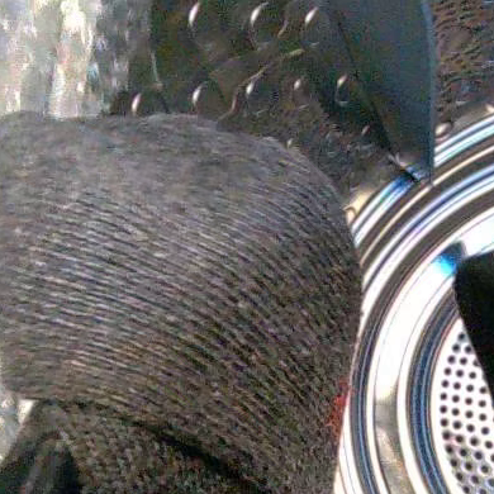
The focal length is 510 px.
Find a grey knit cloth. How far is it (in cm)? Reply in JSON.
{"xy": [170, 265], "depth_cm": 6.0}
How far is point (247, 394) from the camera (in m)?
0.063
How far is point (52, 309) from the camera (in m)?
0.059
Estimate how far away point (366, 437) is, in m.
0.501
